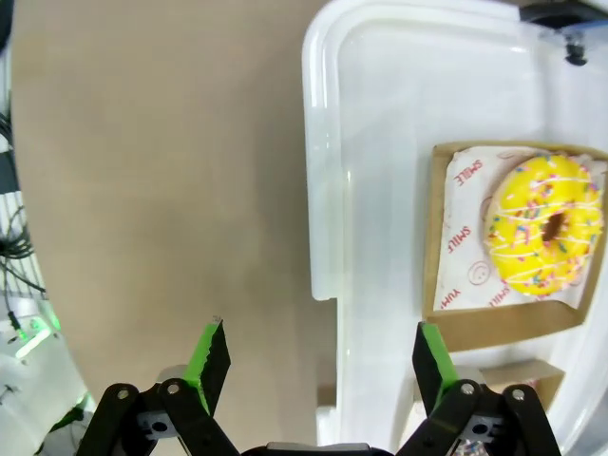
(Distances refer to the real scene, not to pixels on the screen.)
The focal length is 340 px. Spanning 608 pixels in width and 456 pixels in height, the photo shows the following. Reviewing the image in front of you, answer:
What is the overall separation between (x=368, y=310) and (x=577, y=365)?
0.241 m

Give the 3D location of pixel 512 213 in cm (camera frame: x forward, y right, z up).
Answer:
(17.4, 12.0, 1.3)

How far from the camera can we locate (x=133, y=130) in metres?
0.201

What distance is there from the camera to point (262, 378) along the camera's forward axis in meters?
0.261

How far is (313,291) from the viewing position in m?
0.200

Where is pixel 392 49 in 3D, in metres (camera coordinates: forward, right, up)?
(0.168, 0.049, 0.103)

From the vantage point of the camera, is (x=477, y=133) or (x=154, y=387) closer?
(x=154, y=387)

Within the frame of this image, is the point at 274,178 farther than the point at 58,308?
No

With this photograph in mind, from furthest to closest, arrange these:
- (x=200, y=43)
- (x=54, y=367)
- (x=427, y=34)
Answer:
(x=54, y=367) > (x=200, y=43) > (x=427, y=34)

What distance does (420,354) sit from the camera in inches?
4.95

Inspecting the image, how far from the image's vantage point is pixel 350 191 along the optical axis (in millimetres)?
201

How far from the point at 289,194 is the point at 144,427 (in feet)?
0.510

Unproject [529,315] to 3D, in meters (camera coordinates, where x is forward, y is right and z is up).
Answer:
(0.213, 0.166, -0.059)

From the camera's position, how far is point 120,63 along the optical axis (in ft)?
0.610

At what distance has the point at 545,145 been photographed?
0.535ft

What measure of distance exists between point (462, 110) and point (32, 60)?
1.025ft

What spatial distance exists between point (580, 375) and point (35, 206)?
0.535 m

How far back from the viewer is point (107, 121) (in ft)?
0.653

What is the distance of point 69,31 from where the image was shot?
0.176 m

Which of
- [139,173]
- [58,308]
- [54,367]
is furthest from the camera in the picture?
[54,367]

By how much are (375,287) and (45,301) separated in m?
0.492

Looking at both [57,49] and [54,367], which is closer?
[57,49]

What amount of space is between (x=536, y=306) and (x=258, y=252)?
0.211m
